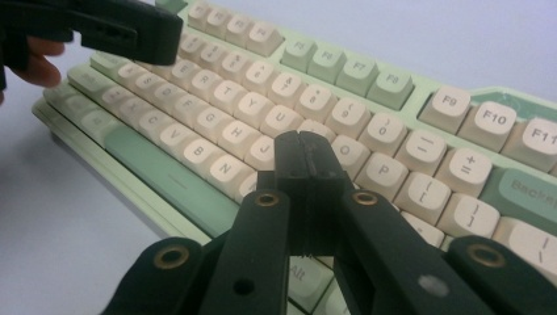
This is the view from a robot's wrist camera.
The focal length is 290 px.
[request] depth from camera for point column 58, row 148
(A) 403 mm
(B) 135 mm
(C) 280 mm
(D) 194 mm
[reply] D
[request] Camera distance of point column 481, row 108?
(A) 126 mm
(B) 190 mm
[reply] A
[request] how much deeper in the frame is point column 438, row 47 than point column 180, row 105
(A) 92 mm
(B) 46 mm
(C) 23 mm
[reply] B
[request] Point column 33, row 299 is how far from the camera?
(A) 506 mm
(B) 144 mm
(C) 270 mm
[reply] B
[request] Work out how far point column 25, row 231 is from the camera's viewpoint.
(A) 165 mm
(B) 104 mm
[reply] A
